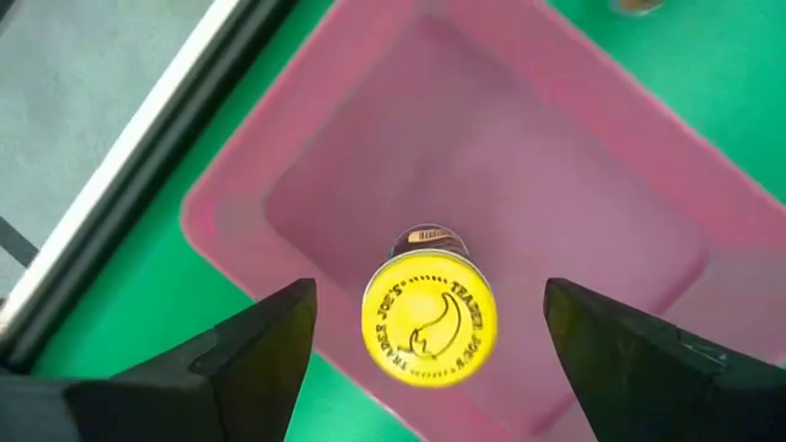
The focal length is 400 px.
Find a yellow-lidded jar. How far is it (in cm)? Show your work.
Location: (429, 321)
Opposite edges: (429, 248), (429, 387)
Apparent size = 387 - 248 = 139 px
Physical size ~ 5.0 cm
Distance from the camera = focal length * physical size / apparent size = 400 * 5.0 / 139 = 14.4 cm
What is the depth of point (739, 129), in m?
0.23
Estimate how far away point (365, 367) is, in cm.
20.3
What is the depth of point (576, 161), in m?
0.24
